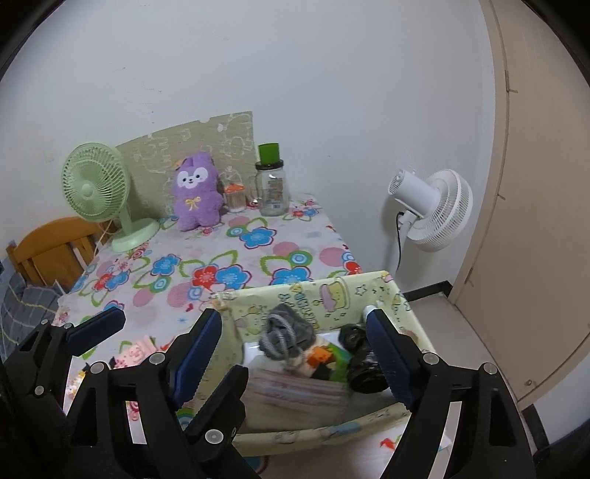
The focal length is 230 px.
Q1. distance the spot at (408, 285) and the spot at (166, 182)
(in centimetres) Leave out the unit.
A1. 118.2

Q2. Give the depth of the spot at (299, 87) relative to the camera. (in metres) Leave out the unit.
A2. 0.532

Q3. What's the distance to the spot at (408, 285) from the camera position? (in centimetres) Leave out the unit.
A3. 108.8

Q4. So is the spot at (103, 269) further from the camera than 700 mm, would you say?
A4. no

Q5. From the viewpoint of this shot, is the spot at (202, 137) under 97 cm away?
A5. yes

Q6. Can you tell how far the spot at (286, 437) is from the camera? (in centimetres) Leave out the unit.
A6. 11.0

